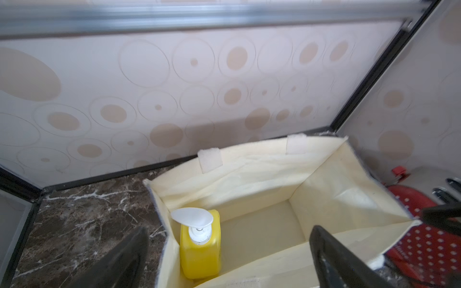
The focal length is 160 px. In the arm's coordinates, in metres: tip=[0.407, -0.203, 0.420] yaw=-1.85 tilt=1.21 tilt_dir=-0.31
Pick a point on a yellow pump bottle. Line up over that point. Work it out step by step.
Yellow pump bottle: pixel (199, 246)
Going straight down, the gripper lands at: (215, 277)
Error right in the picture ≈ -0.028 m
Error up in the picture ≈ 0.032 m
Picture right, in the arm's axes = (cos(yaw), sin(yaw)) = (cos(-1.85), sin(-1.85)) = (-0.276, -0.961)
Picture up, in the arm's axes = (-sin(yaw), cos(yaw)) = (0.961, -0.276)
Move = error right × picture right + error up × picture up = -0.028 × (-0.276, -0.961) + 0.032 × (0.961, -0.276) = (0.038, 0.018) m
New position = tip + move = (0.407, -0.203) + (0.038, 0.018) = (0.445, -0.185) m
Distance to move = √(0.038² + 0.018²) = 0.042 m
Lined up before the move (within 0.02 m)? 0.042 ≥ 0.02, so no
